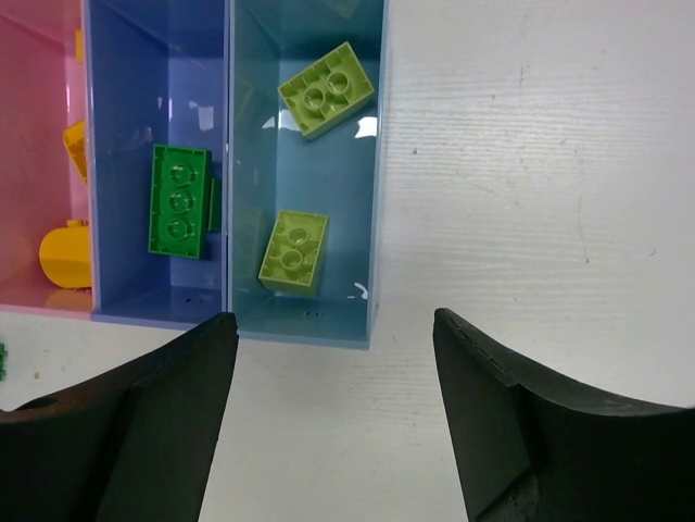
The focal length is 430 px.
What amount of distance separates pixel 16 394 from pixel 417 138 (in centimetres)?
35.5

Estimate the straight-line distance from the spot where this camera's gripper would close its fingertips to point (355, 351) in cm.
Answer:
14.4

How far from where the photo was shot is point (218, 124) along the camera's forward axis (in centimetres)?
27.6

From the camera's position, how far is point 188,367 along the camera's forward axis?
0.10 meters

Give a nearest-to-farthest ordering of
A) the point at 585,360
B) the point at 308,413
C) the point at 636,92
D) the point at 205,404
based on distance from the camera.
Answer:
the point at 205,404 < the point at 636,92 < the point at 585,360 < the point at 308,413

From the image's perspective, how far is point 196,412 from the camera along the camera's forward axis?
0.11 m

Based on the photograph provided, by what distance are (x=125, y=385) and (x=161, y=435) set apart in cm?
1.4

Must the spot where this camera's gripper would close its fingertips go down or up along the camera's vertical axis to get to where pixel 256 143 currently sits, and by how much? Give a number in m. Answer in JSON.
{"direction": "up", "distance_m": 0.086}

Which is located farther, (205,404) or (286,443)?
(286,443)

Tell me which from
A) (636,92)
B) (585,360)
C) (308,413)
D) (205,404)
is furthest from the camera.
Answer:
(308,413)

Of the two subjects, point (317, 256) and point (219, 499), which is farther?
point (219, 499)

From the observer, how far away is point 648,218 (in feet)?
0.83

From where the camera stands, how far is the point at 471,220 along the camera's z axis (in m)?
0.27

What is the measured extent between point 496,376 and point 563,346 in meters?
0.21

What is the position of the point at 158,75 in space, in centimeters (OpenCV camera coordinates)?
(-11.8, -11.6, 26.3)

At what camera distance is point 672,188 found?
0.25m

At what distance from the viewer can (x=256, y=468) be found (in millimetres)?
310

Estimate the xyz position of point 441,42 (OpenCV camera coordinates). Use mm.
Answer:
(55, -132, 254)

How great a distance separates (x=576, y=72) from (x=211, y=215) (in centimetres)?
23.1

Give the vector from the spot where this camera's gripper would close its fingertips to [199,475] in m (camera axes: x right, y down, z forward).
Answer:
(-0.034, 0.036, -0.038)

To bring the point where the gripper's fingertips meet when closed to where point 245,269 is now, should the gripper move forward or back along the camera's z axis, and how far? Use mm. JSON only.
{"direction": "forward", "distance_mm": 84}

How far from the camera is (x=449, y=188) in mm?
265

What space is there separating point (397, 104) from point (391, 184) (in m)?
0.05

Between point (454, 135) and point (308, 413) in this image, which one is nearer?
point (454, 135)

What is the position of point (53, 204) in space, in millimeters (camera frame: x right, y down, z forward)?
(-197, -39, 282)

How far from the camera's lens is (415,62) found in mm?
257

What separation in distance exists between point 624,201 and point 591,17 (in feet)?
0.35
